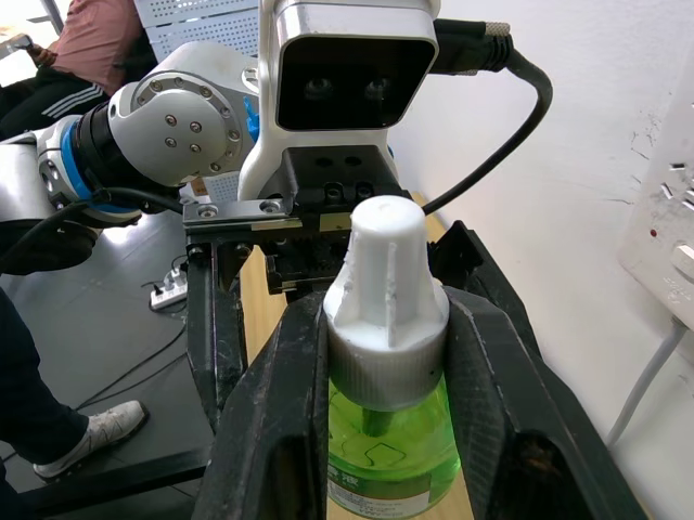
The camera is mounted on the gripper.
11 mm: is the white cap at (x=386, y=308) wider than that? (yes/no)
Yes
distance the white cap at (x=386, y=308) and the green bottle at (x=394, y=463)
[millimeters]
47
